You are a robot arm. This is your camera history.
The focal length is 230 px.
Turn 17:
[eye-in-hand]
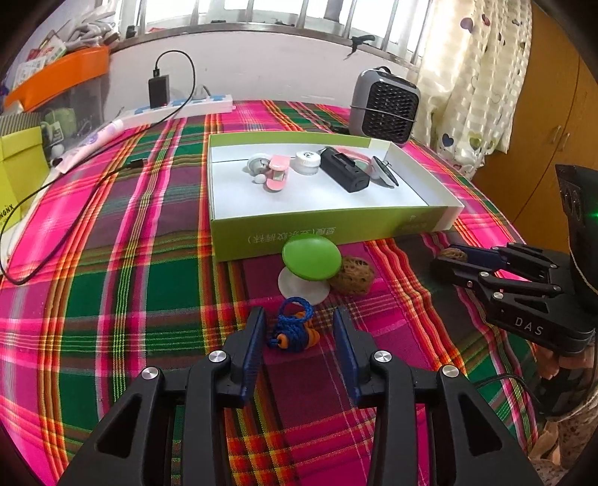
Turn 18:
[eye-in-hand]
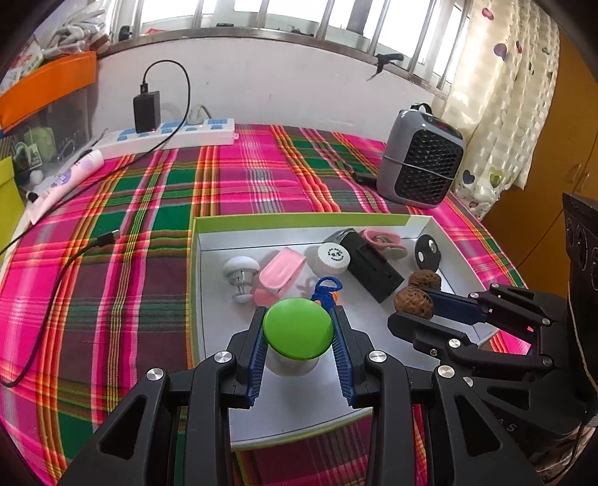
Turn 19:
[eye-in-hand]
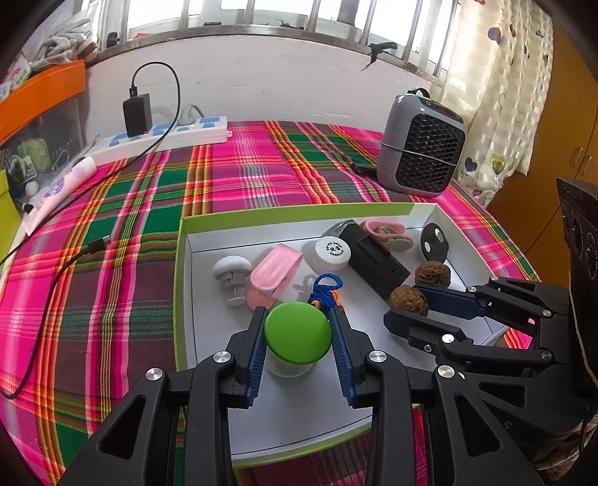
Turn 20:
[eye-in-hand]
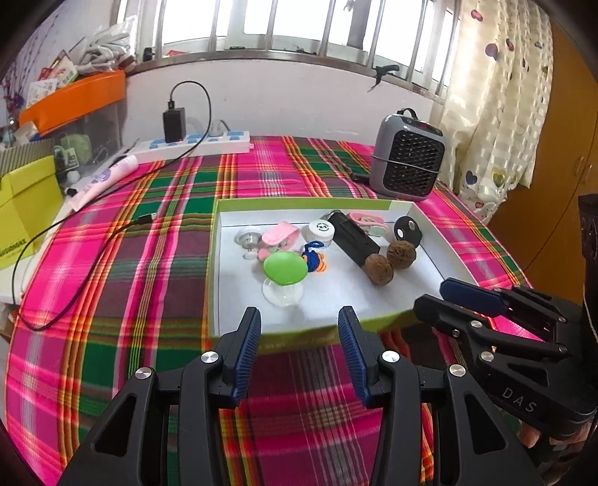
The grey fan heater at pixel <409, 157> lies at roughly 28.5 centimetres from the camera.
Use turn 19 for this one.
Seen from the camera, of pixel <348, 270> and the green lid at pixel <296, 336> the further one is pixel <348, 270>.
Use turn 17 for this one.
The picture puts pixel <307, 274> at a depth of 11.6 centimetres.
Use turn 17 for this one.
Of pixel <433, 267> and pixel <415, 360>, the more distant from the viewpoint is pixel <433, 267>.
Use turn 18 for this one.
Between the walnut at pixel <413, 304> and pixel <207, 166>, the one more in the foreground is the walnut at pixel <413, 304>.
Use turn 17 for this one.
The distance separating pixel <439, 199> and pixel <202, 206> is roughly 24.7 centimetres.
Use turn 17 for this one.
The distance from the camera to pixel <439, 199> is 22.3 centimetres.
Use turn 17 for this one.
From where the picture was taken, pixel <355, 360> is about 7.5 centimetres away.
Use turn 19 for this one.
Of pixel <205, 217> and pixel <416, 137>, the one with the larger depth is pixel <416, 137>.
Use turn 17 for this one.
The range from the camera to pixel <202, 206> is 17.9 centimetres.
